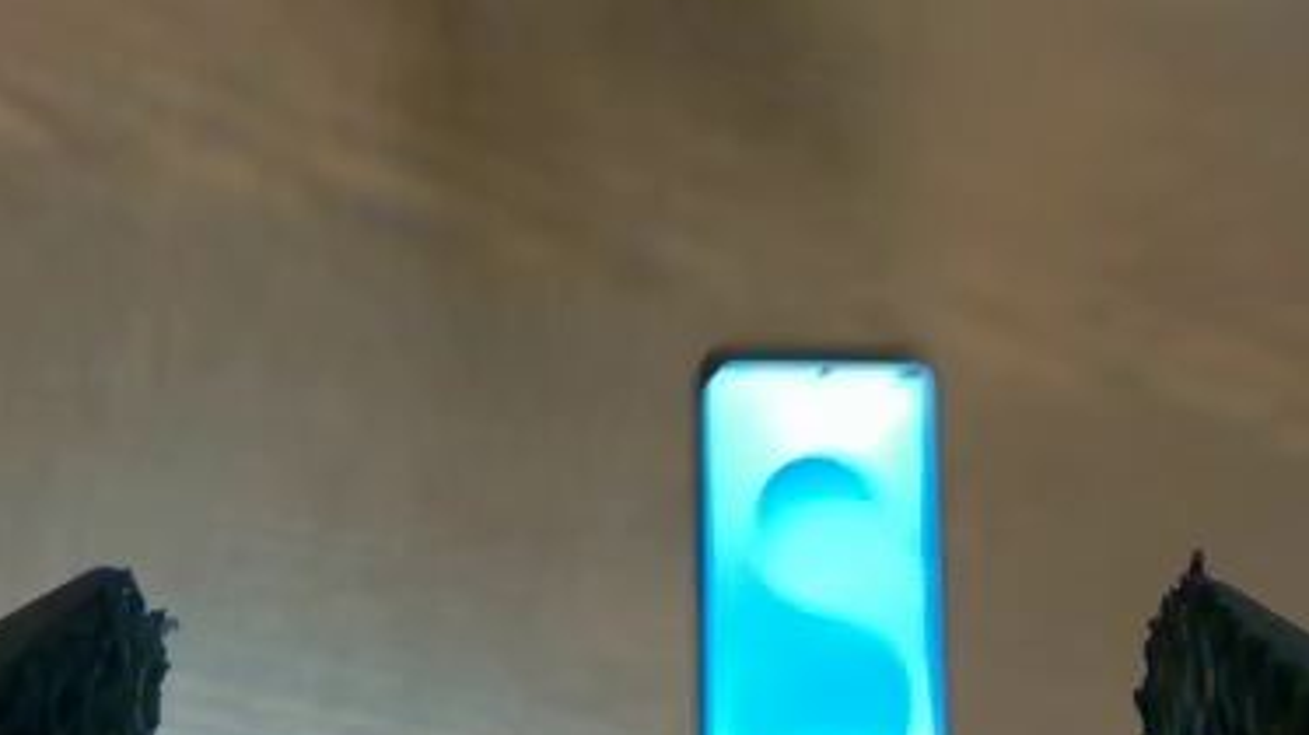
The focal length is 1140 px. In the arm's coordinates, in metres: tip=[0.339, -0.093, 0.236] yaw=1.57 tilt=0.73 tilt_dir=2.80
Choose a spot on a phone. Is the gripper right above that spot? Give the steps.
Phone: pixel (820, 467)
Spot straight below the gripper: (418, 536)
Offset right in the picture ≈ 0.119 m
Offset up in the picture ≈ 0.021 m
Picture right, in the arm's axes = (cos(yaw), sin(yaw)) = (cos(1.57), sin(1.57)) = (0.001, 1.000)
Picture up, in the arm's axes = (-sin(yaw), cos(yaw)) = (-1.000, 0.001)
Move = offset right × picture right + offset up × picture up = 0.119 × (0.001, 1.000) + 0.021 × (-1.000, 0.001) = (-0.021, 0.119) m
New position = tip + move = (0.339, -0.093) + (-0.021, 0.119) = (0.318, 0.026) m
Length of the move = √((-0.021)² + 0.119²) = 0.121 m
Lined up (within 0.02 m)? 0.121 ≥ 0.02, so no
